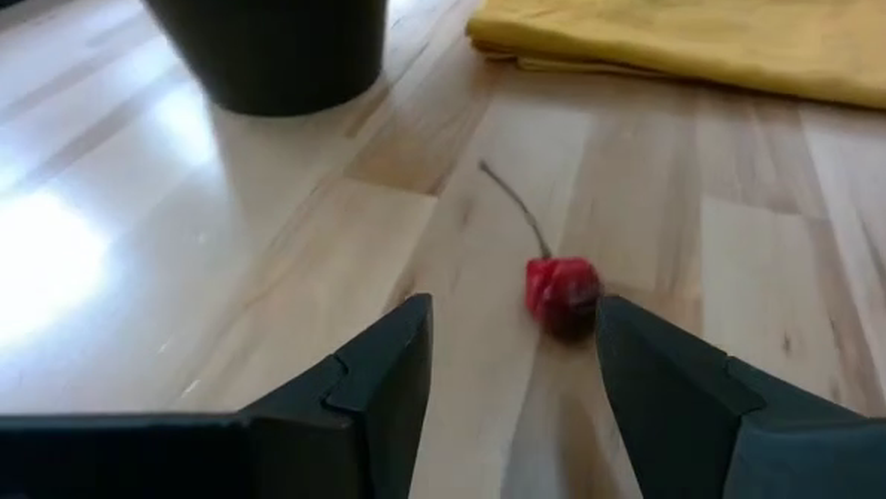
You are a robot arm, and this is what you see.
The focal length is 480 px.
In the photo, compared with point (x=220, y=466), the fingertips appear higher.
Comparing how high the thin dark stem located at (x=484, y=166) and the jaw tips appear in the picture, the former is higher.
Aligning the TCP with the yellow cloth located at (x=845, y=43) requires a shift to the right.
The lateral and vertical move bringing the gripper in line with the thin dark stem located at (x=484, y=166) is 0.3 inches left and 0.7 inches up.
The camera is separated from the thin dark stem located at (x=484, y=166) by 7.2 inches.
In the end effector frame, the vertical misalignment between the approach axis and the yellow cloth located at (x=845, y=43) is 2.5 inches up.
